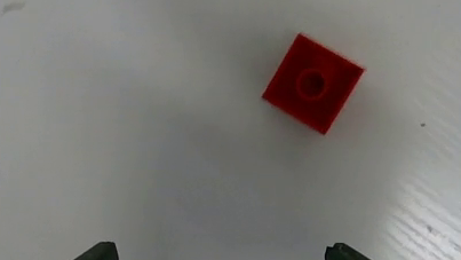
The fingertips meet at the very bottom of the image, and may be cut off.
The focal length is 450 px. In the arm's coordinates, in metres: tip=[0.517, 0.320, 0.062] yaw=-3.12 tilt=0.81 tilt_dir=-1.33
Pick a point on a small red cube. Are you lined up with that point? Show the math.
Small red cube: pixel (314, 84)
Spot straight below the gripper: (256, 216)
Error right in the image: about 0.028 m
Error up in the image: about 0.060 m
Image right, in the arm's axes = (cos(yaw), sin(yaw)) = (cos(-3.12), sin(-3.12)) = (-1.000, -0.022)
Image up, in the arm's axes = (-sin(yaw), cos(yaw)) = (0.022, -1.000)
Move = error right * image right + error up * image up = 0.028 * (-1.000, -0.022) + 0.060 * (0.022, -1.000) = (-0.027, -0.061) m
Goal = tip + move = (0.517, 0.320) + (-0.027, -0.061) = (0.490, 0.259) m
Distance to move = sqrt((-0.027)^2 + (-0.061)^2) = 0.067 m
Lined up (within 0.02 m)? 0.067 >= 0.02, so no
